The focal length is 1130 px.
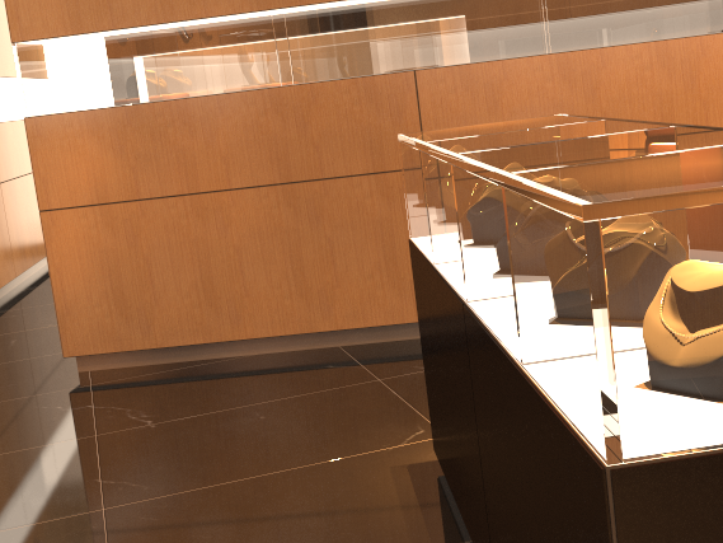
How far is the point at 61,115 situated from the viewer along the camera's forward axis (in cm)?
614

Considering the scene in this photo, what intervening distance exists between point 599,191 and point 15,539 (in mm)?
3003

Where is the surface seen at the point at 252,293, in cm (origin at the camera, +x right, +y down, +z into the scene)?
(-60, 12, 620)

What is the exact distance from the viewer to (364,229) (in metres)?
6.06

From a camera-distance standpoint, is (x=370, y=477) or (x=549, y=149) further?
(x=370, y=477)

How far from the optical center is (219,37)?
5.97 meters

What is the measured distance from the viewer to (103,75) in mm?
6076

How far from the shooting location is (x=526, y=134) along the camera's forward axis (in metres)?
3.15

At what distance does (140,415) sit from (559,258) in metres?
3.98

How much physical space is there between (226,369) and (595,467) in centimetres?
455

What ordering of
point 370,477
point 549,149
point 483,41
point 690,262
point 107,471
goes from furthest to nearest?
point 483,41 → point 107,471 → point 370,477 → point 549,149 → point 690,262

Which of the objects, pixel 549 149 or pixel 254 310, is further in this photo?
pixel 254 310

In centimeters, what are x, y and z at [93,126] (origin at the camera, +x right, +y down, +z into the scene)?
(-145, -79, 613)

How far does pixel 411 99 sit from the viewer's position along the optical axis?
232 inches

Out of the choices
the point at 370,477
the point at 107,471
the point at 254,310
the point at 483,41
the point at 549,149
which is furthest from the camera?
the point at 254,310

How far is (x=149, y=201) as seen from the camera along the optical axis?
20.2 feet

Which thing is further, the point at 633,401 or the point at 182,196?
the point at 182,196

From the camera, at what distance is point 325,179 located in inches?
238

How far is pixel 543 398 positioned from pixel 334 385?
11.6ft

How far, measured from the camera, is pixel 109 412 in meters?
5.50

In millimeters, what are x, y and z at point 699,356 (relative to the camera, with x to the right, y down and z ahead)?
(476, 120, 1576)

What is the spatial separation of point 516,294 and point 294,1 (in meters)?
4.10

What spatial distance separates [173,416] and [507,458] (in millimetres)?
3098
